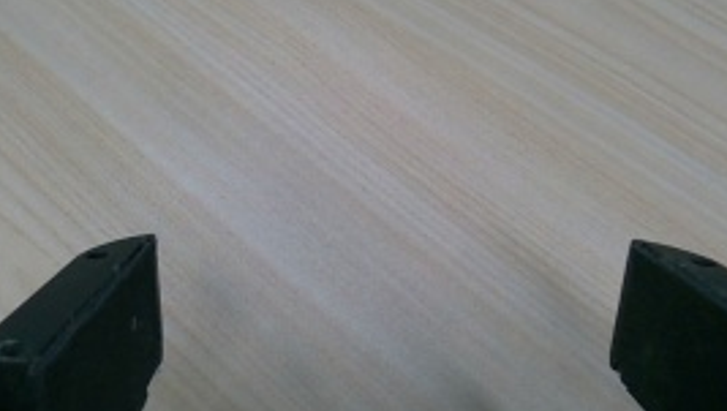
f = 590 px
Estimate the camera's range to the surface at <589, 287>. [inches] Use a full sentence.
From the viewpoint of this photo, the surface at <589, 287> is 5.6 in away.
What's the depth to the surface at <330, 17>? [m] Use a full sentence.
From the viewpoint of this photo, the surface at <330, 17> is 0.175 m away.
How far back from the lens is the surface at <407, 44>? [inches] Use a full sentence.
Measured from the camera, the surface at <407, 44> is 6.8 in away.
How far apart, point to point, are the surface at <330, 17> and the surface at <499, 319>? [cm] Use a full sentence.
The surface at <330, 17> and the surface at <499, 319> are 9.9 cm apart.
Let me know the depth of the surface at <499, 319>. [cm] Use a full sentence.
The surface at <499, 319> lies at roughly 13.4 cm from the camera.
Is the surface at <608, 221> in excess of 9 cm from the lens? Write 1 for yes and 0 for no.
1
